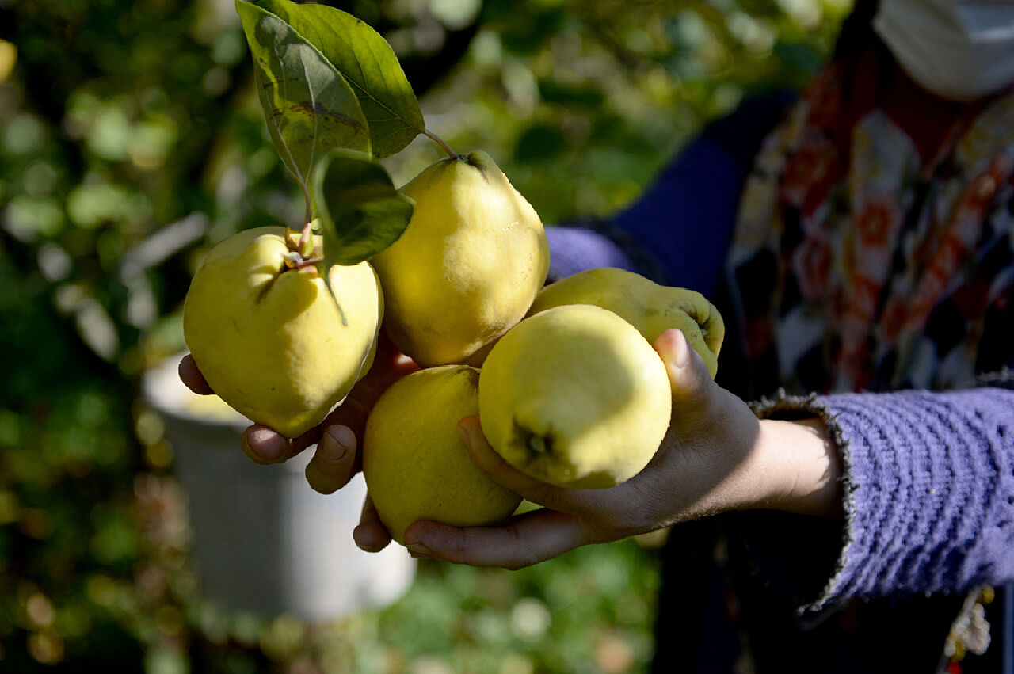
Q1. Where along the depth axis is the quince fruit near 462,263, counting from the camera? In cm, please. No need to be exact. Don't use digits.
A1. Forty-eight centimetres.

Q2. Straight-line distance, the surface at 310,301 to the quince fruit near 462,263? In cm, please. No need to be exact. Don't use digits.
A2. Seven centimetres.

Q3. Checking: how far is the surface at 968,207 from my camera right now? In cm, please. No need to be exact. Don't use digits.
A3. Seventy centimetres.

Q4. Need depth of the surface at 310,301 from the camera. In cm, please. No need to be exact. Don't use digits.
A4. Forty-five centimetres.

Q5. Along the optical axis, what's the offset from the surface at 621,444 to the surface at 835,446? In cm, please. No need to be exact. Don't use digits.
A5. Twelve centimetres.

